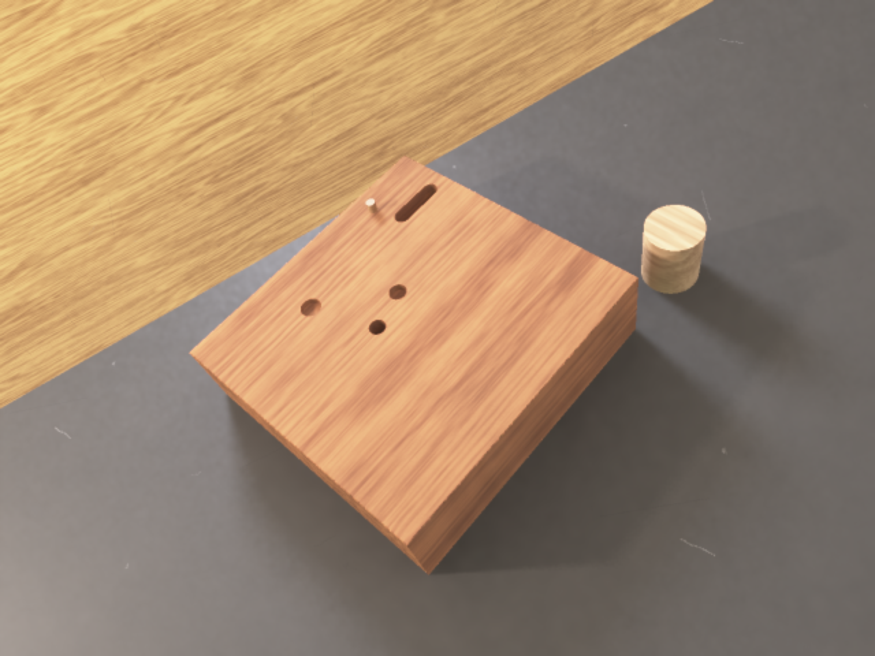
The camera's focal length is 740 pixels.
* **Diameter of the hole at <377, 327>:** 0.011 metres
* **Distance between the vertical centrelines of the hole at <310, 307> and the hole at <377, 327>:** 0.047 metres
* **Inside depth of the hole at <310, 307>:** 0.004 metres
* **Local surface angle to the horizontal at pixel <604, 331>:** 90°
